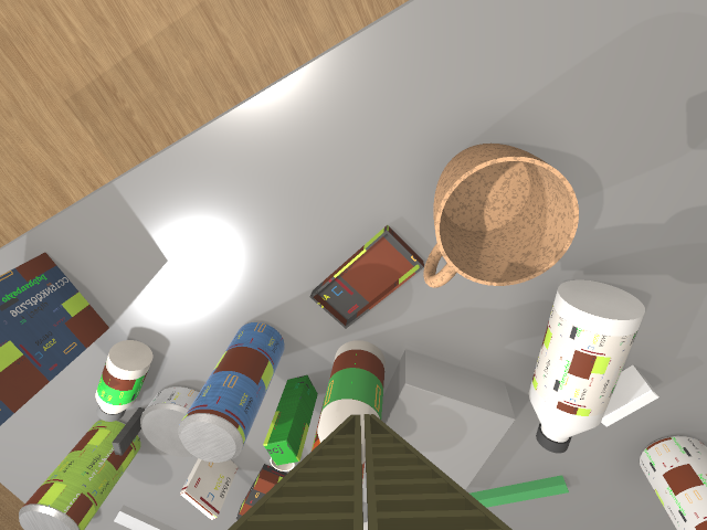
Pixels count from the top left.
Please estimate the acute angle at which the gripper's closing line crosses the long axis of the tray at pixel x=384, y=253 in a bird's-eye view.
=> 44°
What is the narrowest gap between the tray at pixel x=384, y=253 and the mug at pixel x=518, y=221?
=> 17 mm
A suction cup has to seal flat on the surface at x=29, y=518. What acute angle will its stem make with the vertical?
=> 0°
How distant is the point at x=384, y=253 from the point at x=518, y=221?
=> 117 mm
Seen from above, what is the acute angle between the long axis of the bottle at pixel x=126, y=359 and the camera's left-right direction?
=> 61°
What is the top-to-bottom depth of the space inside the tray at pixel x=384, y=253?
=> 11 mm
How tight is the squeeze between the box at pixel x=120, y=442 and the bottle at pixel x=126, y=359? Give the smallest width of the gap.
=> 9 mm
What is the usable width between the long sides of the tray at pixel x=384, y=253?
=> 44 mm
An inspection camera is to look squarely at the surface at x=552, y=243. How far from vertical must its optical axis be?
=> 89°
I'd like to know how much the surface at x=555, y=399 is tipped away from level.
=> 43°
